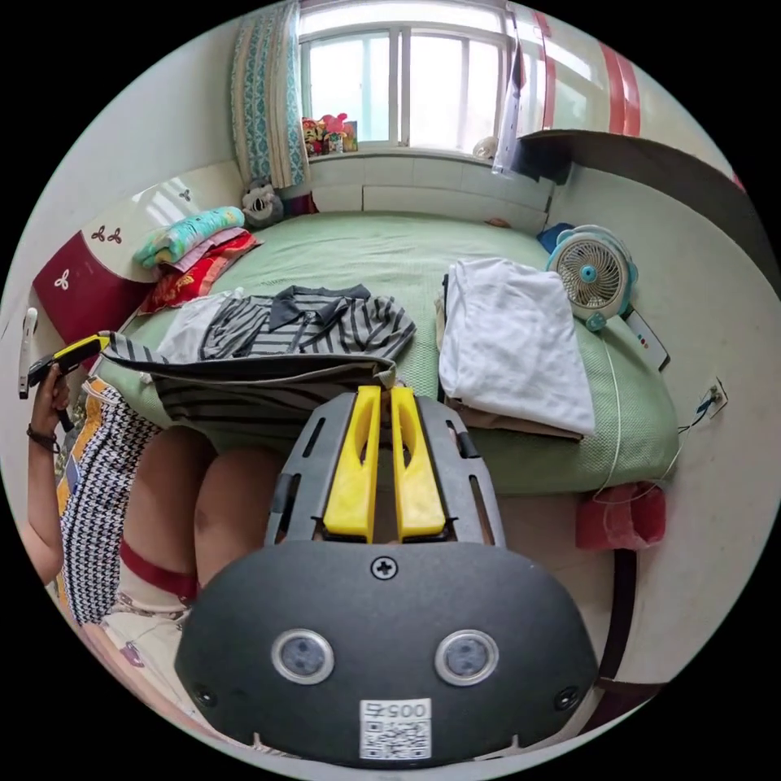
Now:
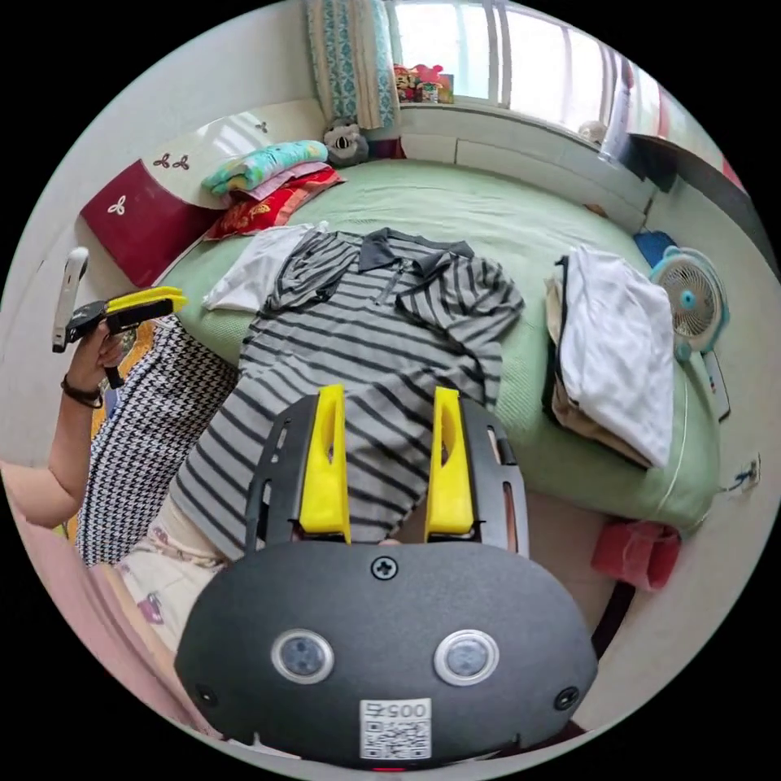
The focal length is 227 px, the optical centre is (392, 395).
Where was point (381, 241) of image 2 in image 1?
[288, 298]
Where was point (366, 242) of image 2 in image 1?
[275, 302]
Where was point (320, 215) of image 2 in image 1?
[237, 282]
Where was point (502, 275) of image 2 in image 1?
[392, 307]
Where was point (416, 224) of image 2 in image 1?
[321, 277]
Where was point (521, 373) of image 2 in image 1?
[417, 389]
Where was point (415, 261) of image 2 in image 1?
[316, 312]
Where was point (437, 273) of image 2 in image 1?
[335, 319]
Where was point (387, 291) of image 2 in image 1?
[294, 344]
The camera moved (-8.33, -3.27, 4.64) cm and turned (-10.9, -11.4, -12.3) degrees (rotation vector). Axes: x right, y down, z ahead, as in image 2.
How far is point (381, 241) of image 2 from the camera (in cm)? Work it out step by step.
In image 1: (288, 298)
Lens distortion: too large to triangulate
Depth ≈ 53.6 cm
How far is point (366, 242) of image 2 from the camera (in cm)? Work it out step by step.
In image 1: (275, 302)
Lens distortion: too large to triangulate
Depth ≈ 53.6 cm
